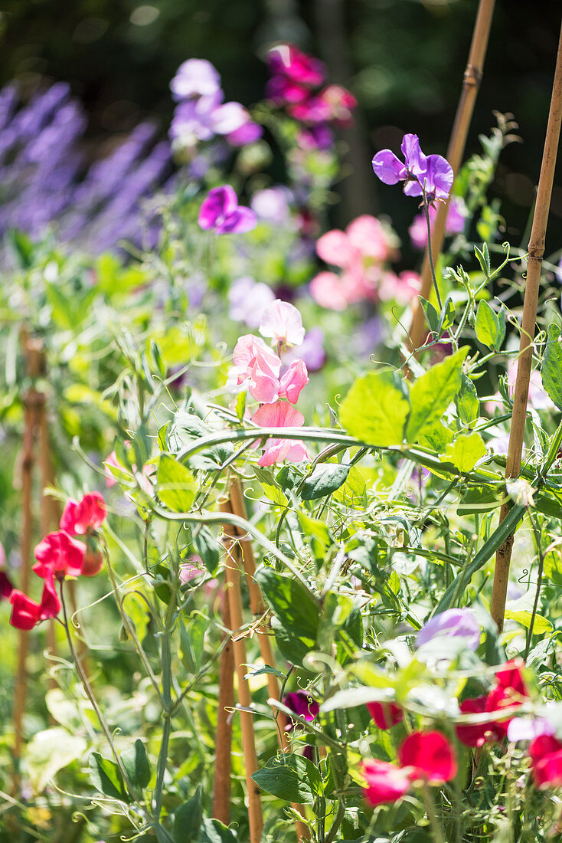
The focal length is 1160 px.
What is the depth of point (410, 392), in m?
0.619
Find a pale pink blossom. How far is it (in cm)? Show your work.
Location: (255, 369)
Edge pixels: (243, 336), (268, 402)
Apparent size = √((268 - 243)² + (402 - 336)²) = 71 px
Real size ≈ 4.3 cm
Depth = focal length · real size / apparent size = 1160 · 4.3 / 71 = 70.3 cm
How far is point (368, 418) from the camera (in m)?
0.615
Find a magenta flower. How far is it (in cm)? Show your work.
Location: (414, 170)
Edge pixels: (375, 155), (452, 185)
Apparent size = √((452 - 375)² + (185 - 155)²) = 83 px
Real size ≈ 5.1 cm
Depth = focal length · real size / apparent size = 1160 · 5.1 / 83 = 71.3 cm
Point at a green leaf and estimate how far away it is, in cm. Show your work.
Location: (434, 394)
Edge pixels: (407, 439), (465, 347)
Apparent size = √((465 - 407)² + (439 - 347)²) = 109 px
Real size ≈ 5.8 cm
Depth = focal length · real size / apparent size = 1160 · 5.8 / 109 = 61.7 cm
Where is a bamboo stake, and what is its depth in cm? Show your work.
Location: (225, 726)
Edge pixels: (223, 820), (230, 542)
Apparent size = √((230 - 223)² + (820 - 542)²) = 278 px
Real size ≈ 19.8 cm
Depth = focal length · real size / apparent size = 1160 · 19.8 / 278 = 82.6 cm
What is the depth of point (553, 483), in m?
0.699
